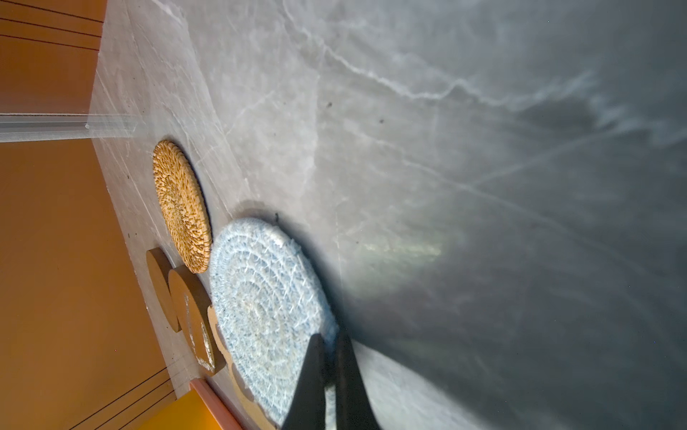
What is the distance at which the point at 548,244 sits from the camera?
5.1 cm

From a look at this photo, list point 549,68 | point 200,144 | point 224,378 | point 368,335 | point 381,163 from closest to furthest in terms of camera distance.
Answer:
point 549,68 < point 381,163 < point 368,335 < point 200,144 < point 224,378

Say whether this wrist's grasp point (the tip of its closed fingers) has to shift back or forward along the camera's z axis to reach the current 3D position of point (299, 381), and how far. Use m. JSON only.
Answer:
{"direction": "back", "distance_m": 0.026}

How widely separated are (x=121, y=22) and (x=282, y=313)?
265 millimetres

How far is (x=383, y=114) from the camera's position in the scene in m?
0.07

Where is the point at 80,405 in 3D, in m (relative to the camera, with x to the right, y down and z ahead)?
(-0.595, 0.433, 0.563)

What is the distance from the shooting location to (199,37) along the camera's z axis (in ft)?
0.41

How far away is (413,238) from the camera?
0.07 m

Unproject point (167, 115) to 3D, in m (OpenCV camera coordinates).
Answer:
(-0.127, -0.066, 0.183)

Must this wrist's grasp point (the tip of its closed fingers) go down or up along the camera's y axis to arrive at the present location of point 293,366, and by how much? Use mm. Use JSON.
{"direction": "down", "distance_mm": 19}

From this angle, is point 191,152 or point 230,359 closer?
point 191,152

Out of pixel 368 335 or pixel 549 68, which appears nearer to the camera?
pixel 549 68

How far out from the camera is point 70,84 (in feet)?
1.33

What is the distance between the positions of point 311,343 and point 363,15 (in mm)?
96

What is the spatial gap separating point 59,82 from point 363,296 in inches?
23.51

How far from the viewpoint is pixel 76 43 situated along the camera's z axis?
1.018 feet

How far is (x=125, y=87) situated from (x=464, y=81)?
0.32 m

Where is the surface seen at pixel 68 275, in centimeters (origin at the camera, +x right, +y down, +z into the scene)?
(-61.0, 14.4, 54.9)

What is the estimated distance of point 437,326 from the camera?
73 millimetres

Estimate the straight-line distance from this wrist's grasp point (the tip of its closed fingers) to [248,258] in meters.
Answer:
0.06

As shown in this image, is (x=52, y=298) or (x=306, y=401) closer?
(x=306, y=401)

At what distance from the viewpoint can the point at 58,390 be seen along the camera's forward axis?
1.763ft

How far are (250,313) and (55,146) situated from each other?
729 millimetres

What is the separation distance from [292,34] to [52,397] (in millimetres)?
879

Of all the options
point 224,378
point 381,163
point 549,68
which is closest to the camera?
point 549,68

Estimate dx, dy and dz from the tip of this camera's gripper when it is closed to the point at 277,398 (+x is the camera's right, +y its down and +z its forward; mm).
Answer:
(-30, 45, 35)

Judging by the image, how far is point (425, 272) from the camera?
71 millimetres
